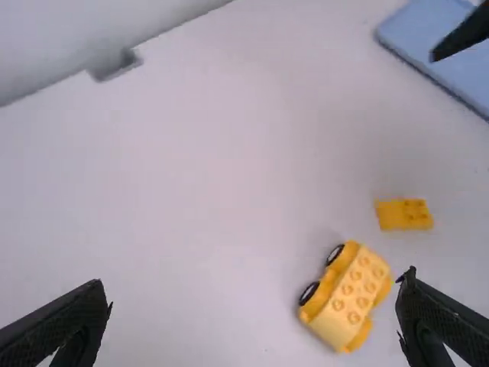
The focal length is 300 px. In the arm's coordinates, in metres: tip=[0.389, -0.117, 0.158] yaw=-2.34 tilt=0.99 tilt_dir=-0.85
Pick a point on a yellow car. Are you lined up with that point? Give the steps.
Yellow car: at (337, 303)
Where the gripper would land if it went straight down: (225, 336)
Error right in the image: about 0.092 m
Error up in the image: about 0.023 m
Image right, in the arm's axes = (cos(yaw), sin(yaw)) = (cos(-2.34), sin(-2.34)) = (-0.696, -0.718)
Image up, in the arm's axes = (-sin(yaw), cos(yaw)) = (0.718, -0.696)
Move = error right * image right + error up * image up = 0.092 * (-0.696, -0.718) + 0.023 * (0.718, -0.696) = (-0.048, -0.082) m
Goal = tip + move = (0.389, -0.117) + (-0.048, -0.082) = (0.341, -0.199) m
Distance to move = sqrt((-0.048)^2 + (-0.082)^2) = 0.095 m
Lined up (within 0.02 m)? 0.095 >= 0.02, so no
